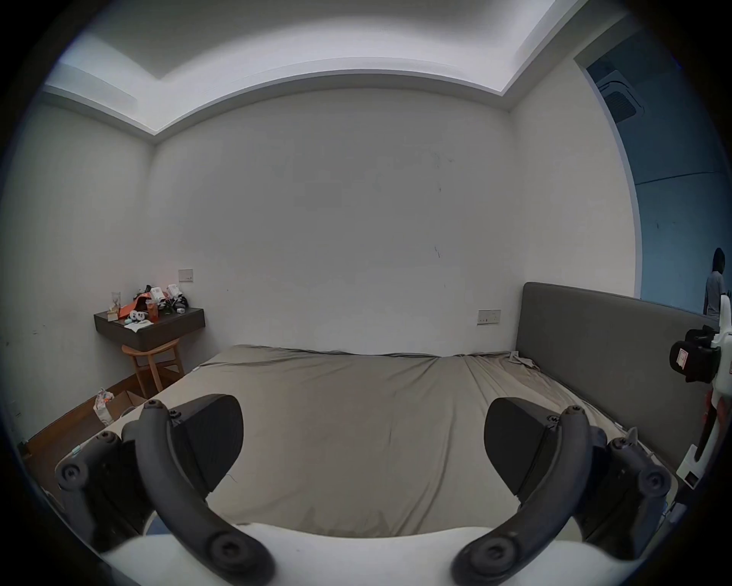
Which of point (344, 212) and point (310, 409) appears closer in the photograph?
point (310, 409)

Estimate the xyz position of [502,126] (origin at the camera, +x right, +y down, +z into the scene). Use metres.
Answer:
(1.023, -1.260, 1.094)

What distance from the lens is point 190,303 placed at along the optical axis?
1.31m

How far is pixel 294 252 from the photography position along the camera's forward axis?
125.3cm

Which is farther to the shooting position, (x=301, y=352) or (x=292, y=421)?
(x=301, y=352)

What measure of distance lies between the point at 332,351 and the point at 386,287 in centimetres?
52.8

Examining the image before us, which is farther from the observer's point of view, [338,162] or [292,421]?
[338,162]

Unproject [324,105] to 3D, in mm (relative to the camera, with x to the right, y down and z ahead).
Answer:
(-287, -1296, 1111)

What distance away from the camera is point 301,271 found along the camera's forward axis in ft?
4.16

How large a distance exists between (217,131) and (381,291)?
1.80 metres

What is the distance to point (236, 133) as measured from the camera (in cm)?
113.7

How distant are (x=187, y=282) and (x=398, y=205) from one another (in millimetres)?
1615

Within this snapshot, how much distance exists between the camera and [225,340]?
4.417 feet

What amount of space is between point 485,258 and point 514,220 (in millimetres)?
373

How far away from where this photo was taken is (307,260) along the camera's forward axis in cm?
125.8

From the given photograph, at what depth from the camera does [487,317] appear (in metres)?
1.28

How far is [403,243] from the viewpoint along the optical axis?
1.23 metres

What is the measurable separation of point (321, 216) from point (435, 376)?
1105 mm

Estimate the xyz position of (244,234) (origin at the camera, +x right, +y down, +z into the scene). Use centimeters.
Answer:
(-79.6, -38.5, 124.2)

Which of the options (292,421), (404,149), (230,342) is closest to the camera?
(292,421)

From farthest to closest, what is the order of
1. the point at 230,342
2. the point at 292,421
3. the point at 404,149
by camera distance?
1. the point at 230,342
2. the point at 404,149
3. the point at 292,421

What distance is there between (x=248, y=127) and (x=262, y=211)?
0.73 metres

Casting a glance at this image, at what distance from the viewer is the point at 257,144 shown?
1153 millimetres
